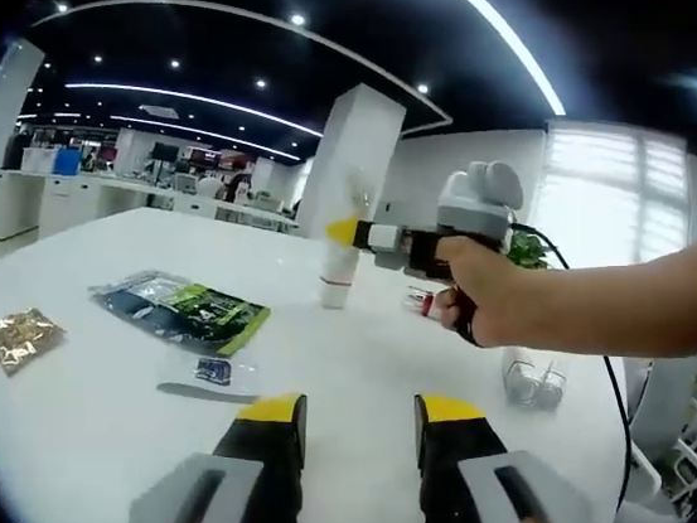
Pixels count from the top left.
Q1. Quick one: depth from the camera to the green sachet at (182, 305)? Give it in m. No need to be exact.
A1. 0.20

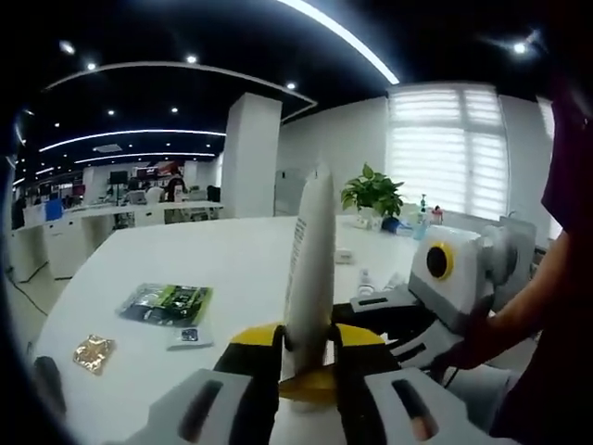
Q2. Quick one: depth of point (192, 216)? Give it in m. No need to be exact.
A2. 3.74

